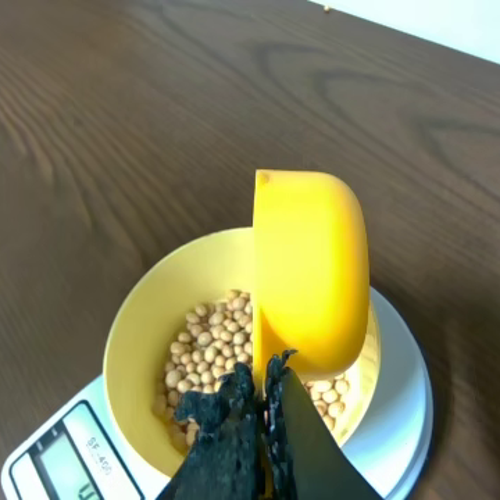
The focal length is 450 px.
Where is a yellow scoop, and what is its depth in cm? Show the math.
Pixel: (311, 249)
Edge pixels: (311, 172), (311, 378)
Size in pixels = 378 − 172 = 206 px
Physical size ≈ 5.5 cm
Distance from the camera = focal length × physical size / size in pixels = 450 × 5.5 / 206 = 12.0 cm
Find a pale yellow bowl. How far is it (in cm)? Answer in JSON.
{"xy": [206, 268], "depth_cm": 23.7}
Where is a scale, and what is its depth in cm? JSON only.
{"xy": [74, 463], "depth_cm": 23.8}
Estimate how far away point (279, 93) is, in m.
0.423
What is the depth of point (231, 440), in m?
0.070
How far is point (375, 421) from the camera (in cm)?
20.4
